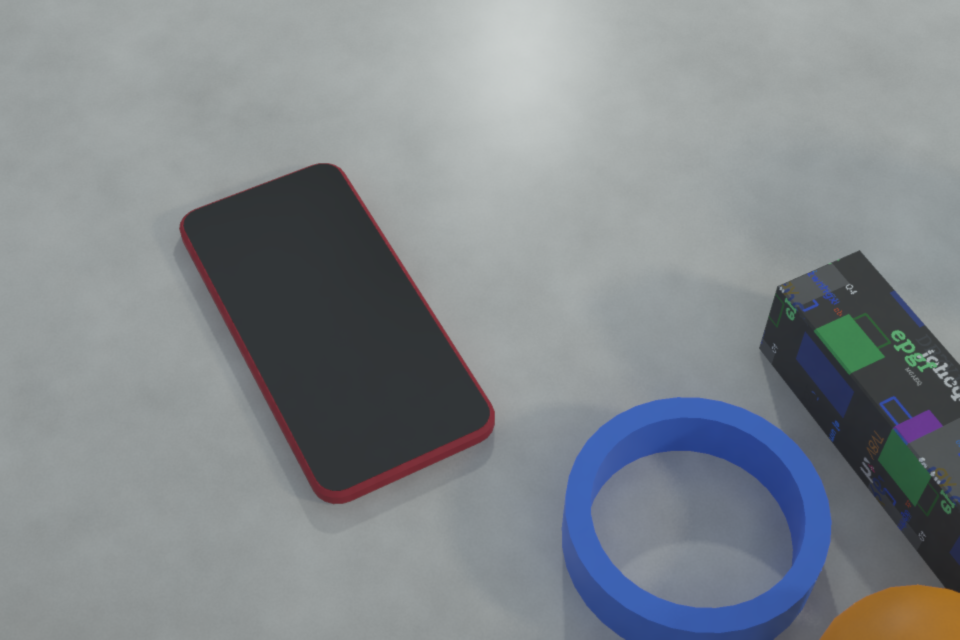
**Question:** Does point <929, 300> lie beyond 1 m of the camera? Return a boolean.
**Answer:** False

**Question:** Measure point <429, 519> to the phone located at <335, 332>, straight line. In meters, please. A rough figure will do.
**Answer:** 0.09 m.

**Question:** What's the camera depth reading for the phone located at <335, 332>? In meters, please. A rough figure will do.
**Answer:** 0.56 m.

**Question:** Give the 3D distance separating point <929, 300> and point <705, 618>. In meters, please. A rough figure will do.
**Answer:** 0.19 m.

